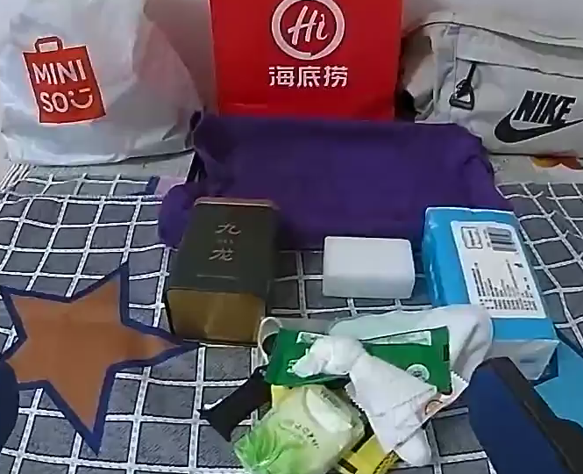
Tell me the distance from the viewpoint to the point at (250, 319). Give it in meters. Digits only. Answer: 0.418
closer to camera: the point at (38, 174) or the point at (497, 402)? Answer: point at (497, 402)
How far does the camera sit from the point at (471, 226) in meters? Digits only. Answer: 0.471
